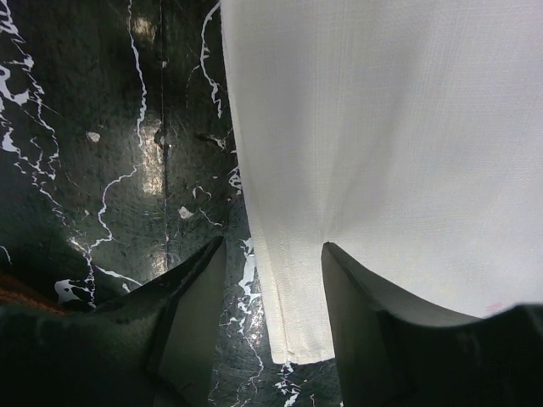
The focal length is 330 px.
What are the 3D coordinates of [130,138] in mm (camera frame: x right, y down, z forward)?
(-59, -28, 134)

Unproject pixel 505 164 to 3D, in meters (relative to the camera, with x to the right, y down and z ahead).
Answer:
(0.094, -0.017, 0.135)

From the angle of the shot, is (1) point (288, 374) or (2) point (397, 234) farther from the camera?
(1) point (288, 374)

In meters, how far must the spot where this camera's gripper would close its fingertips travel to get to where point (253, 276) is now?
0.033

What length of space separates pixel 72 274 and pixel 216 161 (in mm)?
107

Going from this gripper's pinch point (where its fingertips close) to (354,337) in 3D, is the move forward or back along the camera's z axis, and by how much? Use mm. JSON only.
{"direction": "back", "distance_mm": 57}

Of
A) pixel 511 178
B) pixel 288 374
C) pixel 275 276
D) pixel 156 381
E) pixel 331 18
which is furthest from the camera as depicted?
pixel 288 374

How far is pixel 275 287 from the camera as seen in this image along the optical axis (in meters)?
0.174

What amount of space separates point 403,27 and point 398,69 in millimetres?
13

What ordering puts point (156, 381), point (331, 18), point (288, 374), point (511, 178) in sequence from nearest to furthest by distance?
point (156, 381), point (331, 18), point (511, 178), point (288, 374)

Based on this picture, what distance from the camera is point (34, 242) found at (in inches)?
6.48

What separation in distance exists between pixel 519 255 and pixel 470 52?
105 mm

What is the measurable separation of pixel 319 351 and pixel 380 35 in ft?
0.575

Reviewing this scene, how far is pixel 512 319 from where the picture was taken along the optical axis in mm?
36

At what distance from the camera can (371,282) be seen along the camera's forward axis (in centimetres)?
9.6

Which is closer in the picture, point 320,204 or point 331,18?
point 331,18

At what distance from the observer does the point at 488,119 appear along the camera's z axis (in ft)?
0.411

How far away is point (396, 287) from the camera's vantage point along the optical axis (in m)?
0.093

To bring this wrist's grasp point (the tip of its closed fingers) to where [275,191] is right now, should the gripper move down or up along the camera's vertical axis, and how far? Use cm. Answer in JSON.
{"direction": "up", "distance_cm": 2.6}

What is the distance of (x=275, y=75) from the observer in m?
0.117

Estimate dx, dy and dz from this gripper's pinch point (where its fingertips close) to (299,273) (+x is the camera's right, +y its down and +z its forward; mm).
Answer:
(14, 14, 19)

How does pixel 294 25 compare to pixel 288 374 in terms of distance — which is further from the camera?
pixel 288 374

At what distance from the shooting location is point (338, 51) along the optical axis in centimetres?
11.2

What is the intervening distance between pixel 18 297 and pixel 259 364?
5.62 inches

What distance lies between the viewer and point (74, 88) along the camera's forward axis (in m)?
0.124

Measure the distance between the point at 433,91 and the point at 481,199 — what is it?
56 mm

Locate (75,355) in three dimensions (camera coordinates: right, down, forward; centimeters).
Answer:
(-2.8, 2.1, 4.7)
